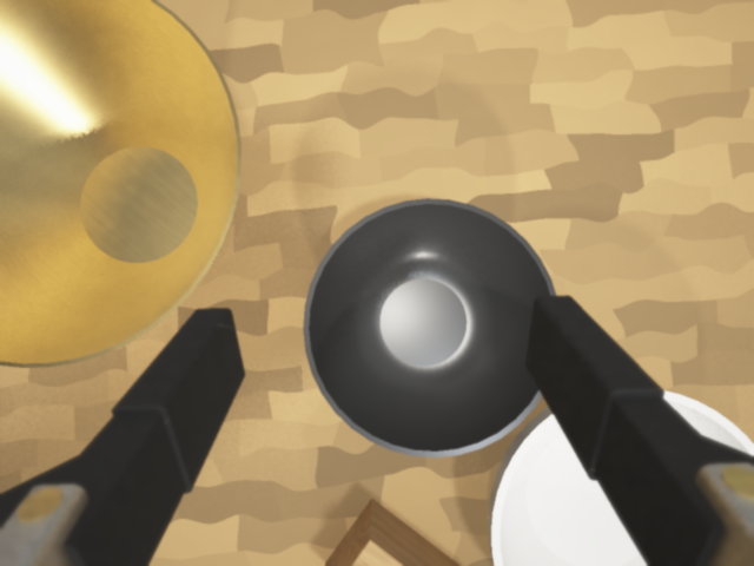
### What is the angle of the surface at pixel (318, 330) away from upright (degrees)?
22

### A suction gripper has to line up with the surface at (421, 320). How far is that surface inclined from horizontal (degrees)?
0

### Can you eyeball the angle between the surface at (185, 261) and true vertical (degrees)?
39

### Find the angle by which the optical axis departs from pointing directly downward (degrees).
3

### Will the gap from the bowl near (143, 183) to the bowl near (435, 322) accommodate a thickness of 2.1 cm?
yes

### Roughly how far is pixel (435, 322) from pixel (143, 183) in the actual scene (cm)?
20.5

